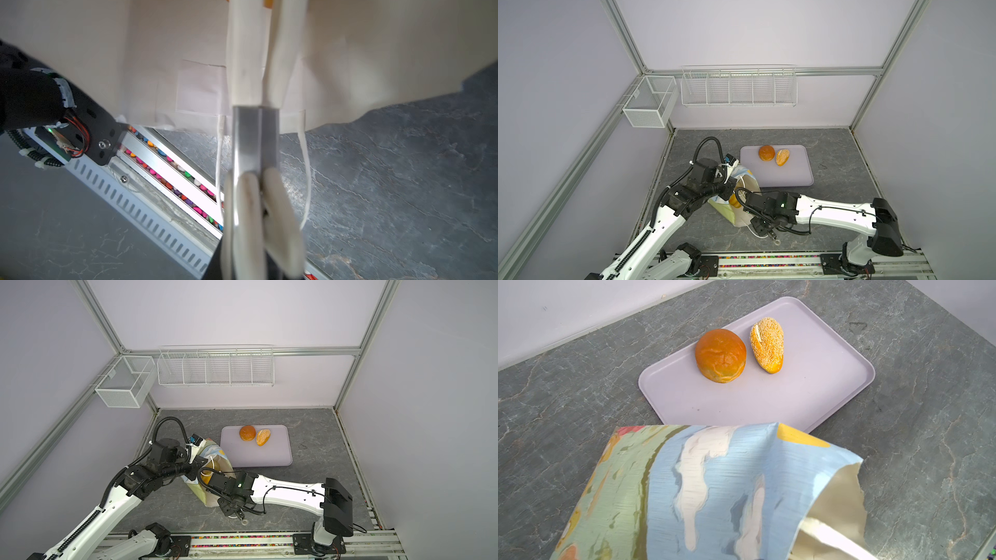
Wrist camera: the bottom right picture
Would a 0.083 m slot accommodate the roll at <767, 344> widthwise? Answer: Yes
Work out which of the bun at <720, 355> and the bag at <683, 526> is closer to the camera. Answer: The bag is in front.
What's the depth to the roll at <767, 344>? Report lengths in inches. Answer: Maybe 15.4 in.
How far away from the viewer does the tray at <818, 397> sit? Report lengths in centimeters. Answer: About 40.8 cm from the camera.
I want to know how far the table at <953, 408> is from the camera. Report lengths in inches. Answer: Somewhere near 16.7 in.
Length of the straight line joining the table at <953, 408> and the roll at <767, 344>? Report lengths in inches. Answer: Somewhere around 14.8 in.
